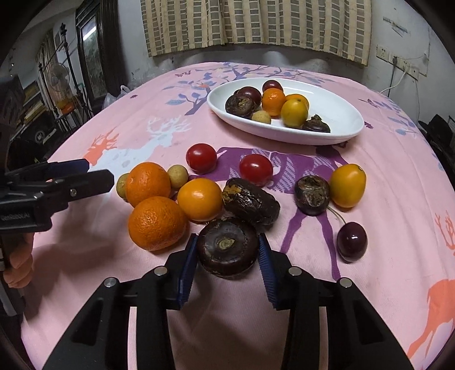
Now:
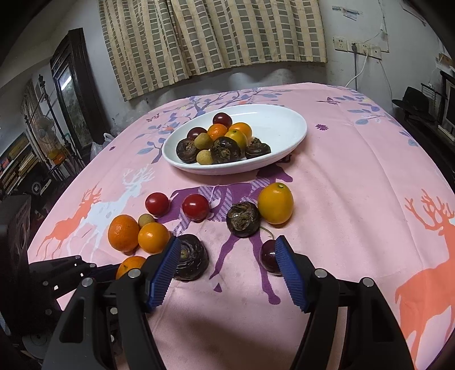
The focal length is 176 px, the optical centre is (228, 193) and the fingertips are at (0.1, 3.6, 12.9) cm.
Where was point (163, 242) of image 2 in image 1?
[216, 207]
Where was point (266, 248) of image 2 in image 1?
[348, 231]
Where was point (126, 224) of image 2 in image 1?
[156, 174]
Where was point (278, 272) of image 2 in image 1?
[354, 258]
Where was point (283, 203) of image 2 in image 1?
[360, 187]
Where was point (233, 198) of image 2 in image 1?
[296, 169]
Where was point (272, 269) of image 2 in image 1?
[349, 254]
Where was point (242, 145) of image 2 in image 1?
[305, 117]
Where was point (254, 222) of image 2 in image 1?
[326, 200]
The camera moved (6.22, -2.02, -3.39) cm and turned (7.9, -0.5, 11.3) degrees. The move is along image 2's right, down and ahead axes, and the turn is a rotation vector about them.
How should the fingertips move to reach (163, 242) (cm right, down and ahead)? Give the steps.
Match in image 1: (216, 207)
Lens distortion: too large to triangulate
Depth by eye ≈ 16.3 cm
Right of the camera ≈ -6.5 cm
Down from the camera ≈ 4.9 cm
From the fingertips = (right, down, depth) - fingertips = (-6.5, 4.9, 16.3) - (0.1, 3.6, 12.9) = (-6.6, 1.3, 3.4) cm
Would closing now pinch that exact spot? no
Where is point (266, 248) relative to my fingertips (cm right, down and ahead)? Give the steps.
Match in image 1: (348, 231)
Lens distortion: too large to triangulate
Depth by eye ≈ 13.1 cm
Right of the camera ≈ 3.0 cm
Down from the camera ≈ 4.3 cm
From the fingertips = (right, down, depth) - fingertips = (3.0, 4.3, 13.1) - (0.1, 3.6, 12.9) = (2.9, 0.7, 0.2) cm
Would closing now pinch that exact spot? maybe
